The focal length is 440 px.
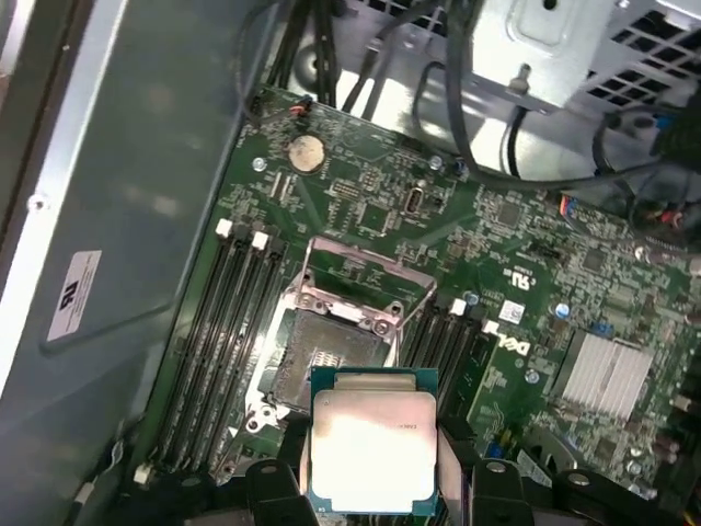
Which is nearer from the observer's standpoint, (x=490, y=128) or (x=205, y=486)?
(x=205, y=486)

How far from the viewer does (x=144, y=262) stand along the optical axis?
0.19 m

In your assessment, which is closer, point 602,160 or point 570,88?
point 570,88

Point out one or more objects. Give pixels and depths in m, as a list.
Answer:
- socket (318, 338): 0.253 m
- cpu (372, 443): 0.149 m

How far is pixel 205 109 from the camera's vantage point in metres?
0.19

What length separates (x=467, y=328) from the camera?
25.2cm

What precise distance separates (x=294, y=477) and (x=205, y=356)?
16.3cm

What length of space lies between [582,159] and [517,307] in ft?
0.33

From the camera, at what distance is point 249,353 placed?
0.836 feet

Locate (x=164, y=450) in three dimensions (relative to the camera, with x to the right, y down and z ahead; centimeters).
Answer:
(-10.9, 10.8, 25.5)

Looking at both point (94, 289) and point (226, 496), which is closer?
point (226, 496)

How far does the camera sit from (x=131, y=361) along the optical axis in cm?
21.8

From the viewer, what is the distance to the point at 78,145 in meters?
0.10

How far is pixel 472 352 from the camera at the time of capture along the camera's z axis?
0.25 meters

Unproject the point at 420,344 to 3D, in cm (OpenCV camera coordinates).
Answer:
(4.2, 4.4, 25.5)

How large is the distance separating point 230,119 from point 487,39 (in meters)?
0.14

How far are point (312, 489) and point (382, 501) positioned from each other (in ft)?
0.08

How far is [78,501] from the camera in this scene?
8.38 inches
